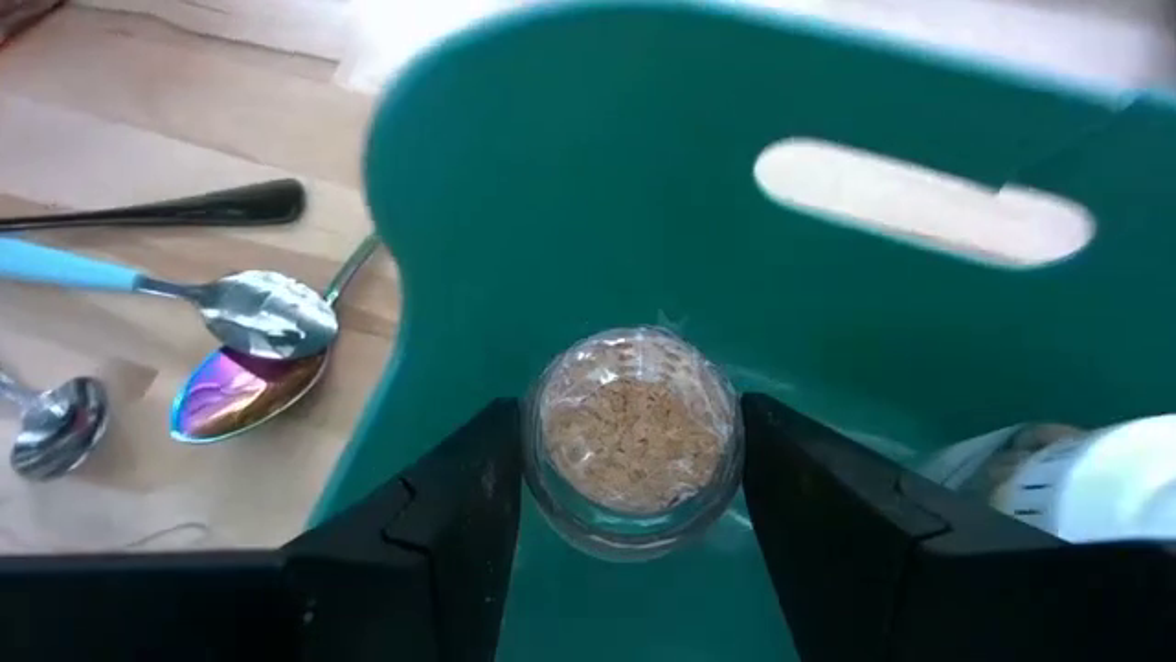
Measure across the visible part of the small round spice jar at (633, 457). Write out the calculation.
Physical size: about 3.8 cm
Opposite edges: (633, 328), (633, 559)
Size in the image = 559 - 328 = 231 px
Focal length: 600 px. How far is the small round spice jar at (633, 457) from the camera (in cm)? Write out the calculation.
Distance from the camera = focal length * physical size / size in the image = 600 * 3.8 / 231 = 9.9 cm
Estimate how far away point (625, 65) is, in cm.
10.7
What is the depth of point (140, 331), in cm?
21.8
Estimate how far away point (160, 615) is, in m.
0.037
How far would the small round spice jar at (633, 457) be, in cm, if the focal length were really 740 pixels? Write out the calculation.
Distance from the camera = focal length * physical size / size in the image = 740 * 3.8 / 231 = 12.2 cm
